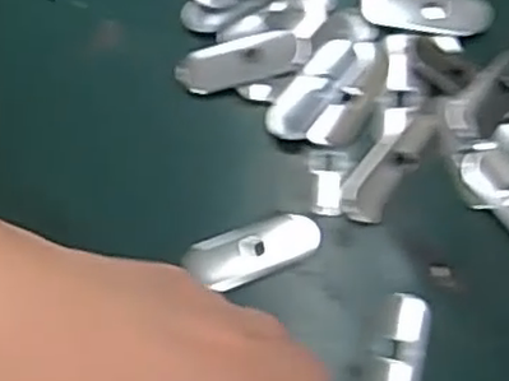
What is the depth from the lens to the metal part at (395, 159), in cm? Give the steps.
Edges: (432, 107), (356, 222)
Real size across the view ≈ 5.5 cm
Size in the image = √((432 − 356)² + (222 − 107)²) = 138 px
Focal length ≈ 840 px
Distance from the camera = focal length × real size ÷ size in the image = 840 × 5.5 ÷ 138 = 33.5 cm
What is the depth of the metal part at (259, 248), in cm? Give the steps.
Edges: (190, 274), (319, 228)
Real size across the view ≈ 5.3 cm
Size in the image = √((319 − 190)² + (274 − 228)²) = 137 px
Distance from the camera = focal length × real size ÷ size in the image = 840 × 5.3 ÷ 137 = 32.5 cm
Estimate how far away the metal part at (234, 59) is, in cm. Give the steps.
Edges: (176, 80), (309, 44)
Real size across the view ≈ 5.7 cm
Size in the image = √((309 − 176)² + (80 − 44)²) = 138 px
Distance from the camera = focal length × real size ÷ size in the image = 840 × 5.7 ÷ 138 = 34.7 cm
